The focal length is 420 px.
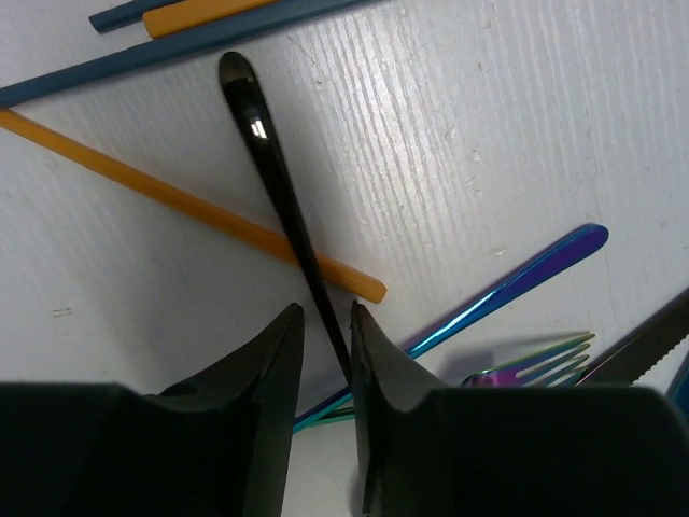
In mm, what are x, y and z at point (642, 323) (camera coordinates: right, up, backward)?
(117, -23, -165)

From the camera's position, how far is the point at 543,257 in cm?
15.1

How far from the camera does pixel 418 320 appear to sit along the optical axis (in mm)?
155

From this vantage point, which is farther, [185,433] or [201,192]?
[201,192]

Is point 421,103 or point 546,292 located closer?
point 421,103

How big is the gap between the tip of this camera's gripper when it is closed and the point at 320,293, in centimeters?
0.8

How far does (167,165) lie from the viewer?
0.426ft

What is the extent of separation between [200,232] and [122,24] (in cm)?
6.2

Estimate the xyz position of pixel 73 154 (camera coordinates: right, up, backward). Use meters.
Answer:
(-0.082, 0.033, -0.126)

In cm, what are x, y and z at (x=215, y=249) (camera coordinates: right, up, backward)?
(-4.3, 0.5, -13.9)

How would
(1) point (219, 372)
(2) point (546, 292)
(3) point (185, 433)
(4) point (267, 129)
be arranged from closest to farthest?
(3) point (185, 433) < (1) point (219, 372) < (4) point (267, 129) < (2) point (546, 292)

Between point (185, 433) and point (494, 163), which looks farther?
point (494, 163)

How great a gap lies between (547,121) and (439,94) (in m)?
0.04

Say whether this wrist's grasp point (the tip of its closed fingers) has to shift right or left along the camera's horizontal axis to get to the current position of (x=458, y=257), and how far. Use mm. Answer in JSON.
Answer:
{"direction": "right", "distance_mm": 46}

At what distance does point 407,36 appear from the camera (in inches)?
4.92

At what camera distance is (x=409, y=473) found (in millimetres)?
53

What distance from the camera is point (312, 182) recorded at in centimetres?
13.6

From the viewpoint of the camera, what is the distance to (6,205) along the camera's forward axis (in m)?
0.13

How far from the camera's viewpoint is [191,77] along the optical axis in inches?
4.84

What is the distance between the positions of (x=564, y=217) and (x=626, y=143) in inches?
1.21

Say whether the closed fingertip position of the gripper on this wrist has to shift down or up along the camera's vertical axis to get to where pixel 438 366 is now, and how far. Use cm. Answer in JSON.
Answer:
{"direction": "down", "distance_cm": 2.2}

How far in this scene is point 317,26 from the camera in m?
0.12

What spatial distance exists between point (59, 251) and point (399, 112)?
118 millimetres

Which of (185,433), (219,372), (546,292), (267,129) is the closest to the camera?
(185,433)

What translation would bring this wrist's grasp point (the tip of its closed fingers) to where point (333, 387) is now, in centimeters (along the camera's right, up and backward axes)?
(0.2, -3.0, -1.0)

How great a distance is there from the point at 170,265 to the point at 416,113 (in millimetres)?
94

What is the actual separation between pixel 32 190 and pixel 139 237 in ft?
0.11
